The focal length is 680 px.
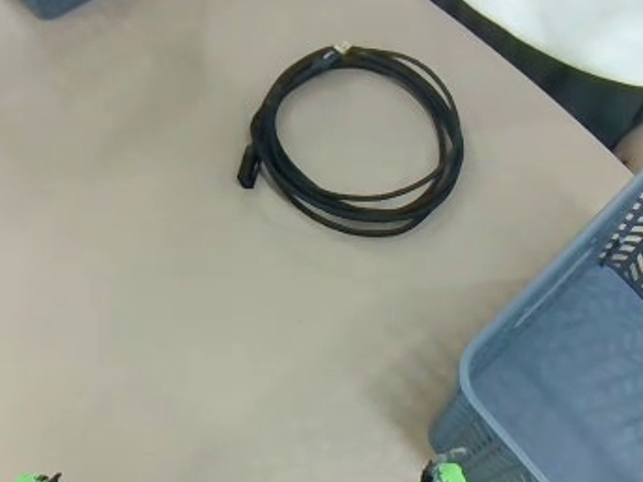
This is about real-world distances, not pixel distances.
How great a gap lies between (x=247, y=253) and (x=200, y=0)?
269 mm

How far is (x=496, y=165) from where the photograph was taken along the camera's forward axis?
1.734 feet

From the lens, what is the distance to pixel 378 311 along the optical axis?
0.463 metres

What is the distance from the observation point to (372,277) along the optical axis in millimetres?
475

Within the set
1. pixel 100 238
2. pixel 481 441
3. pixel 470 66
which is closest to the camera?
pixel 481 441

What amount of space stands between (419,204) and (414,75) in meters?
0.125

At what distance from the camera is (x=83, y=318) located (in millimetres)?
445

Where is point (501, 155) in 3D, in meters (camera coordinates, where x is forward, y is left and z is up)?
(0.533, -0.146, 0.069)

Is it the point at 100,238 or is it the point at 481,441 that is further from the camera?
the point at 100,238

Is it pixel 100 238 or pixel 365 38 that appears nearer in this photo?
pixel 100 238

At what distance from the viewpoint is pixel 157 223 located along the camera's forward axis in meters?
0.484

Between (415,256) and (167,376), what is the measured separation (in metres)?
0.194

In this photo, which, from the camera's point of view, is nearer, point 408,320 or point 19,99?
point 408,320

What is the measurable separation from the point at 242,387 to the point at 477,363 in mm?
156

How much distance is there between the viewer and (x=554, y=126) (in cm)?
55.2

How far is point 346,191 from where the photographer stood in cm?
50.6

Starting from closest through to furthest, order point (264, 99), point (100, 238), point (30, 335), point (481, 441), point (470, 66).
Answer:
1. point (481, 441)
2. point (30, 335)
3. point (100, 238)
4. point (264, 99)
5. point (470, 66)

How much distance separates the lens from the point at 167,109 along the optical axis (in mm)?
534

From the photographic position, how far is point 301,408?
0.428m

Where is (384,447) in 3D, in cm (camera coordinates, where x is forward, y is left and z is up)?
(41.9, -4.2, -13.1)

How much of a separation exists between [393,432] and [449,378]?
0.054 metres

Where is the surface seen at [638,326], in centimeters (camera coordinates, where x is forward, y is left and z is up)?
(46.8, -23.9, -5.9)

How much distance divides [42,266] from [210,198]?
0.441ft
